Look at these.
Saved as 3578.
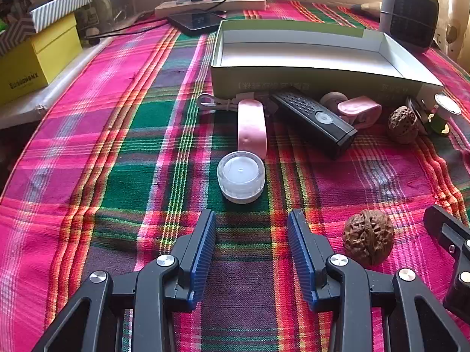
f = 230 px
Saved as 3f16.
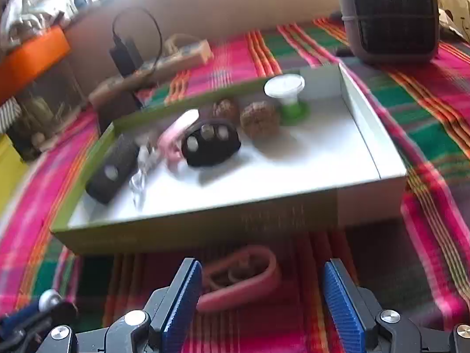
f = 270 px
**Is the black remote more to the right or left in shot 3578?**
Right.

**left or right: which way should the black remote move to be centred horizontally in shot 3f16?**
Right.

